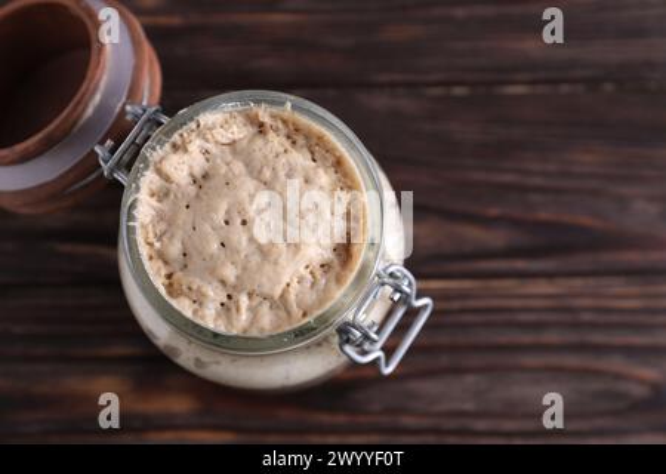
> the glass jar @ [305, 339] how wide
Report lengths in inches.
4.2 in
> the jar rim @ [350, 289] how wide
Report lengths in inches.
3.7 in
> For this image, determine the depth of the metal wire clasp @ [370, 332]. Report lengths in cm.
43.1 cm
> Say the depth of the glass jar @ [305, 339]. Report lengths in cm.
42.1 cm
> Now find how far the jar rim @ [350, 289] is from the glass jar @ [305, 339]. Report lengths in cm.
2.4 cm
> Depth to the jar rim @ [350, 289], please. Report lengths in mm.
419 mm
